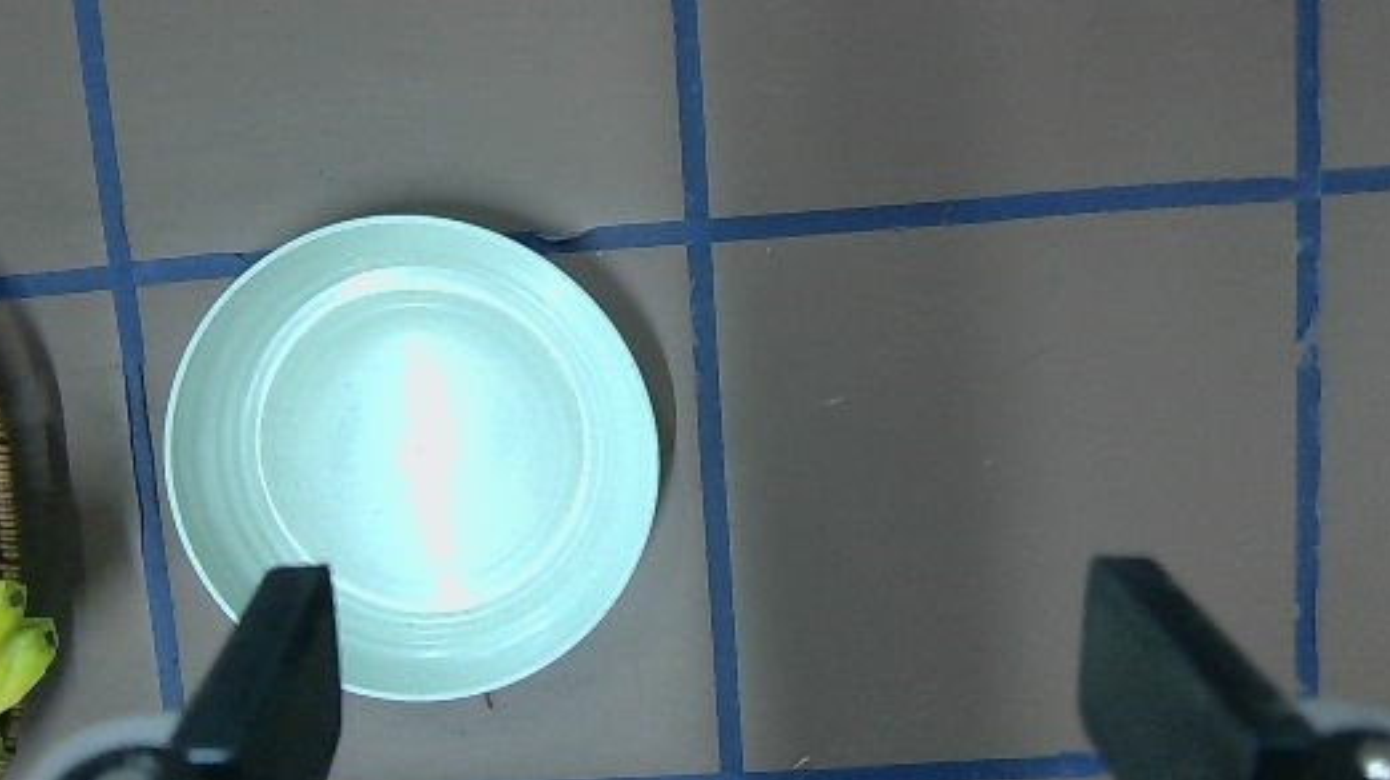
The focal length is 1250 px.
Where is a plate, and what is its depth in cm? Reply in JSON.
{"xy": [411, 448], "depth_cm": 51.3}
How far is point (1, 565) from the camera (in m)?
0.499
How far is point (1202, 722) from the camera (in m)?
0.114
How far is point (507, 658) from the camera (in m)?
0.512
